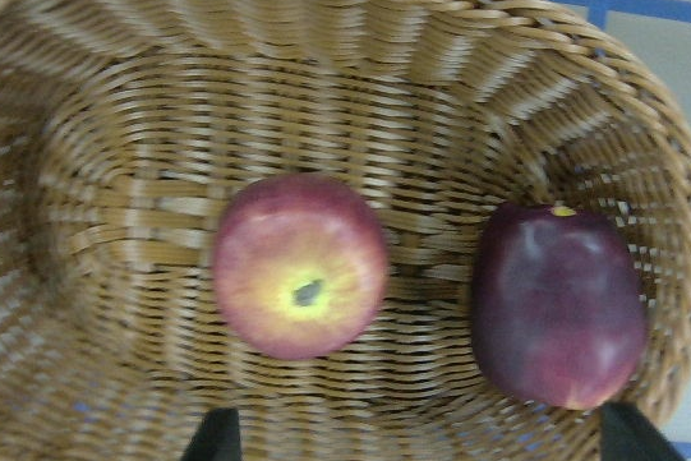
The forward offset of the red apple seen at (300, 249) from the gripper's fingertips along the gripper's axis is 5.9 cm.
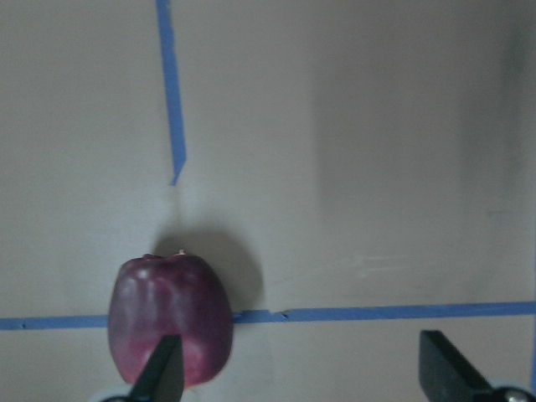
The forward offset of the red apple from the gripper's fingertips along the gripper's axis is 7.4 cm.
